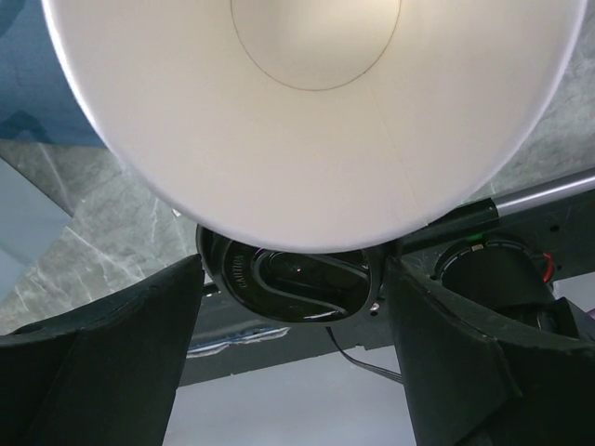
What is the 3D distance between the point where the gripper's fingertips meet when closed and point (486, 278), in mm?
143

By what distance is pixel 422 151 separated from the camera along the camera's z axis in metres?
0.091

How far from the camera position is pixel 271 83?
0.142m

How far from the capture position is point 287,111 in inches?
5.16

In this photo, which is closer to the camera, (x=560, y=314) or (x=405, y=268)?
(x=405, y=268)

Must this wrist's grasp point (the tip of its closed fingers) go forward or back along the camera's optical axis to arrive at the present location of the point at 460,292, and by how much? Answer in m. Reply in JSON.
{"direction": "forward", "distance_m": 0.086}

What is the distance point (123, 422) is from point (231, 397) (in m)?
0.371

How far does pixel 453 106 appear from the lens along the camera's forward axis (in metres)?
0.088

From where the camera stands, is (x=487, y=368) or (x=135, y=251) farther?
(x=135, y=251)

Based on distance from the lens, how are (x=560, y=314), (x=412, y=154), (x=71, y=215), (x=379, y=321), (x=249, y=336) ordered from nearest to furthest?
(x=412, y=154) → (x=560, y=314) → (x=71, y=215) → (x=379, y=321) → (x=249, y=336)

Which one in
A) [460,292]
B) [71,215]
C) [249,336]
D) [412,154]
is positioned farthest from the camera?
[249,336]

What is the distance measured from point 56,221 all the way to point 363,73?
242mm

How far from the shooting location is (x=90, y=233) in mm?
283

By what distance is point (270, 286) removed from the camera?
0.152 m

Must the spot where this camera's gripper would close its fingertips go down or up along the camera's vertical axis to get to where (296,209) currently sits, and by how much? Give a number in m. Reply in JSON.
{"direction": "up", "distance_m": 0.021}

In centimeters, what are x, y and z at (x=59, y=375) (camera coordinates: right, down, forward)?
(-4.4, 2.8, 6.4)

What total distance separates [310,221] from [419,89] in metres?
0.052

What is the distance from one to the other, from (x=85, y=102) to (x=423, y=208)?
0.237 feet

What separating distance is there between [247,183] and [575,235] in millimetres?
253

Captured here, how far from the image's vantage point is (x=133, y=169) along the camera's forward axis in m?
0.076

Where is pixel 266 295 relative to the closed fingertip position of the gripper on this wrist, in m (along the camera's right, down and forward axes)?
(-0.011, 0.013, 0.008)

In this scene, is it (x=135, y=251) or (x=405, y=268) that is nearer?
(x=405, y=268)

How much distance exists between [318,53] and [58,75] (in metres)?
0.161

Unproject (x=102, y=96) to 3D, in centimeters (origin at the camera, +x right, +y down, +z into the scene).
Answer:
(-3.9, -2.4, 7.0)

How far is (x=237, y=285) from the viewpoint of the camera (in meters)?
0.154

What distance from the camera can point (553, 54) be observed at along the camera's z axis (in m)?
0.062

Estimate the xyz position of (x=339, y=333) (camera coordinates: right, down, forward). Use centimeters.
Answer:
(3.2, 10.3, 33.5)
